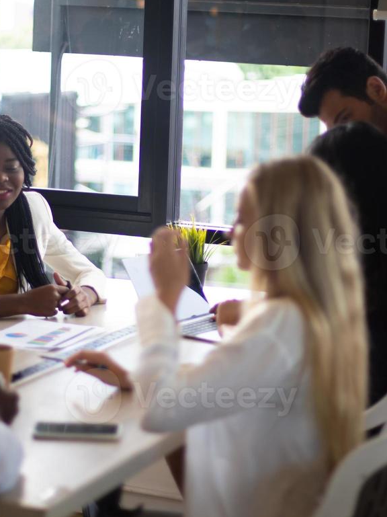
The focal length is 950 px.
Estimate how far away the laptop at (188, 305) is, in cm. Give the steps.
Endpoints: (126, 257), (220, 340)
True size ≈ 34.7 cm
Size in pixels = sqrt((220 - 126)^2 + (340 - 257)^2) = 125 px
Distance from the camera = focal length * true size / size in pixels = 950 * 34.7 / 125 = 263.7 cm
